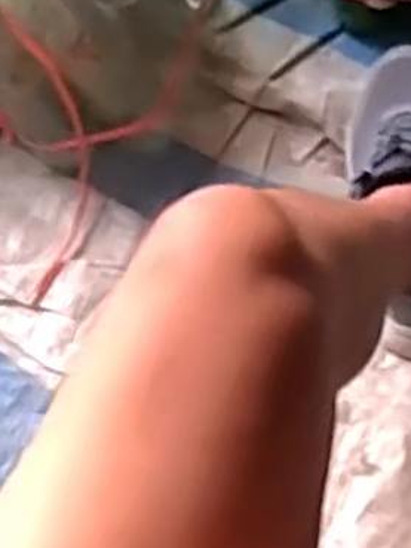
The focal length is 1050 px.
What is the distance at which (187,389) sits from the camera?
0.41m

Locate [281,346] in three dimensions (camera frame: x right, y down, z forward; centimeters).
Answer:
(3.0, 2.9, 42.1)

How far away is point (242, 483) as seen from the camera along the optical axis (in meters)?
0.41

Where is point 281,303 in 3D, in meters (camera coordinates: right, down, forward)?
(0.031, 0.012, 0.426)

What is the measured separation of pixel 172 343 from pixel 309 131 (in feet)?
2.04

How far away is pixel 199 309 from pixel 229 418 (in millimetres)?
43

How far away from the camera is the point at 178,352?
411 millimetres

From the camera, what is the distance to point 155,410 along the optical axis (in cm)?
40.9

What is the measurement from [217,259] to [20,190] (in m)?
0.62

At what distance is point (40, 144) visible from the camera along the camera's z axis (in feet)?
3.27

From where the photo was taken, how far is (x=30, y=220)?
998 millimetres

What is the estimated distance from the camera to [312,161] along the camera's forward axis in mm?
987

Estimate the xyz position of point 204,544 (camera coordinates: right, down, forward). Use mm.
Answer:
(0, 102, 409)

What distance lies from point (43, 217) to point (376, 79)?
335 millimetres

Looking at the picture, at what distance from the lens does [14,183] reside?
1.01m

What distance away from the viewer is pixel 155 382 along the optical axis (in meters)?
0.41
